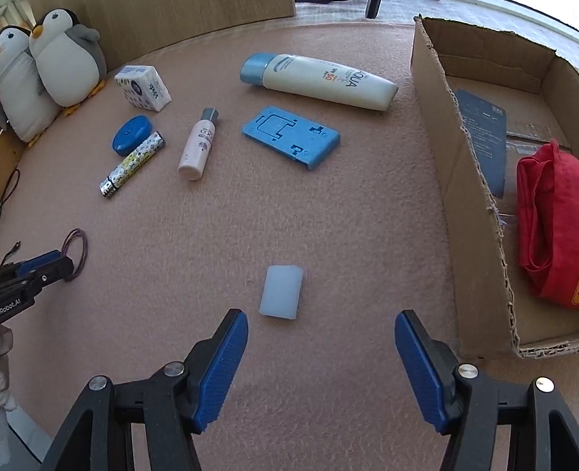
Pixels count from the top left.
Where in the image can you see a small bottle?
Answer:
(x=197, y=144)
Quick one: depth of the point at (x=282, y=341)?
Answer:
15.2 centimeters or so.
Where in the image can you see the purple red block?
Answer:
This photo doesn't show any purple red block.
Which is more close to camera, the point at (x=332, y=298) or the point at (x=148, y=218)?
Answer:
The nearer one is the point at (x=332, y=298).
